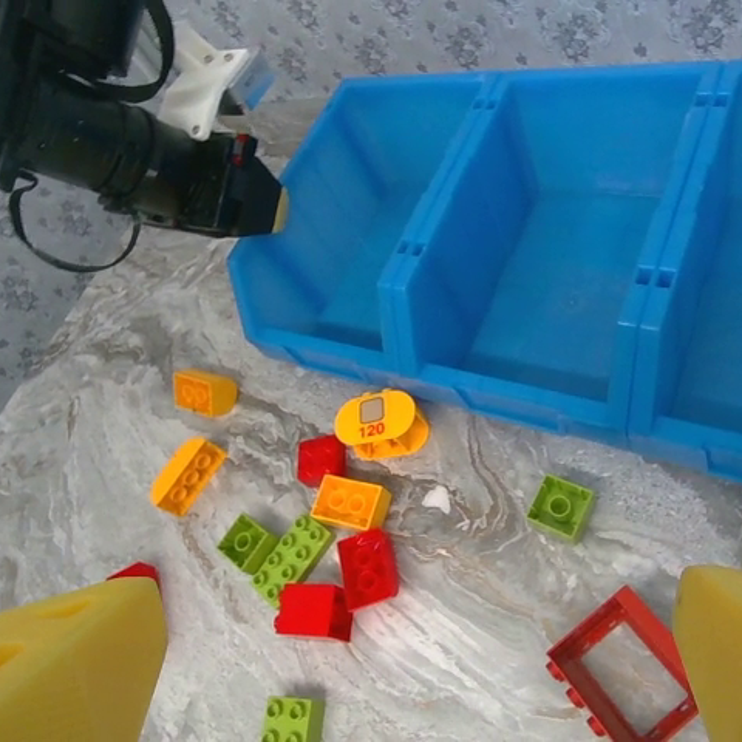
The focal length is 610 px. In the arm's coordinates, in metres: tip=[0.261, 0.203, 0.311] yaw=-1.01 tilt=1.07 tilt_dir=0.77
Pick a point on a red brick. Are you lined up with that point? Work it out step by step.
Red brick: pixel (367, 566)
Going straight down, the gripper lands at: (612, 719)
Error right in the picture: about -0.137 m
Error up in the picture: about 0.093 m
Picture right, in the arm's axes = (cos(yaw), sin(yaw)) = (cos(-1.01), sin(-1.01)) = (0.532, -0.847)
Picture up, in the arm's axes = (-sin(yaw), cos(yaw)) = (0.847, 0.532)
Move = error right * picture right + error up * picture up = -0.137 * (0.532, -0.847) + 0.093 * (0.847, 0.532) = (0.006, 0.166) m
New position = tip + move = (0.261, 0.203) + (0.006, 0.166) = (0.267, 0.369) m
Distance to move = sqrt(0.006^2 + 0.166^2) = 0.166 m
Lined up (within 0.02 m)? 0.166 >= 0.02, so no
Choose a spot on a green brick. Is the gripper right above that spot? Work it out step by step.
Green brick: pixel (560, 506)
Going straight down, the gripper lands at: (612, 719)
Error right in the picture: about -0.009 m
Error up in the picture: about 0.117 m
Picture right, in the arm's axes = (cos(yaw), sin(yaw)) = (cos(-1.01), sin(-1.01)) = (0.532, -0.847)
Picture up, in the arm's axes = (-sin(yaw), cos(yaw)) = (0.847, 0.532)
Move = error right * picture right + error up * picture up = -0.009 * (0.532, -0.847) + 0.117 * (0.847, 0.532) = (0.094, 0.070) m
New position = tip + move = (0.261, 0.203) + (0.094, 0.070) = (0.355, 0.273) m
Distance to move = sqrt(0.094^2 + 0.070^2) = 0.117 m
Lined up (within 0.02 m)? 0.117 >= 0.02, so no
